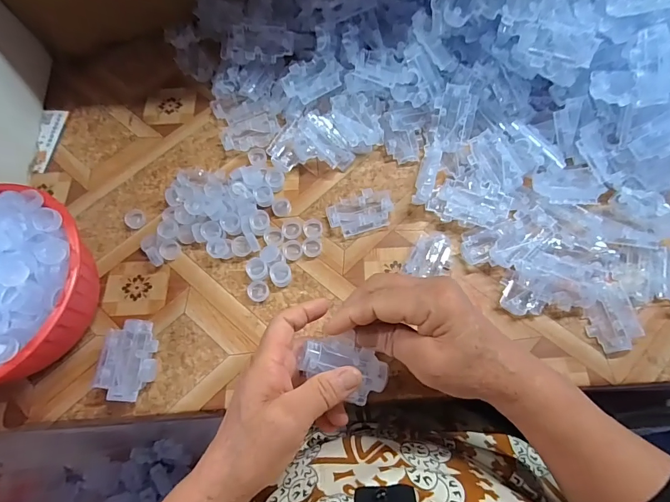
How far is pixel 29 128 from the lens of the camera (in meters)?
0.455

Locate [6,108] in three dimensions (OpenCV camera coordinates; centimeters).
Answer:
(-35.5, -15.4, 42.6)

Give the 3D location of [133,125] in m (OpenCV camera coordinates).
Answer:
(-0.246, -0.152, 0.476)

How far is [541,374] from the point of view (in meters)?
0.258

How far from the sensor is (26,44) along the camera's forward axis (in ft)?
1.535

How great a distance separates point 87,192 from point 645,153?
1.953 feet

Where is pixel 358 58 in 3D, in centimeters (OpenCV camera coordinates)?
(2.6, -21.1, 42.5)

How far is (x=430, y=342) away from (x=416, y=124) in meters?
0.277

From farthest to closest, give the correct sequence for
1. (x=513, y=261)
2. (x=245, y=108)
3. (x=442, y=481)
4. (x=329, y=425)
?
(x=245, y=108) → (x=513, y=261) → (x=329, y=425) → (x=442, y=481)

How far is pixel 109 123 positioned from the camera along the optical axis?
18.82 inches

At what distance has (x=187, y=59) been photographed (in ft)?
1.625

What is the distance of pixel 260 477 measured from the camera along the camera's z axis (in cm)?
24.0

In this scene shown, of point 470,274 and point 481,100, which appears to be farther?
point 481,100

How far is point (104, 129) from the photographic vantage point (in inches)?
18.68

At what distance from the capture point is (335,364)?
28.7 centimetres

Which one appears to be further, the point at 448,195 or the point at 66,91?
the point at 66,91

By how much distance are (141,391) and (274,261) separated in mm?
169

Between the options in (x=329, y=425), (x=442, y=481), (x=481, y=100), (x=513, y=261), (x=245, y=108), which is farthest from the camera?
(x=245, y=108)

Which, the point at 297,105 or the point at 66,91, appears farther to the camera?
the point at 66,91

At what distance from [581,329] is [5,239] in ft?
1.652

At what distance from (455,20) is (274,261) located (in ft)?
0.997

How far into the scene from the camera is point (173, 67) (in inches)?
19.64

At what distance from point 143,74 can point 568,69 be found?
1.615ft
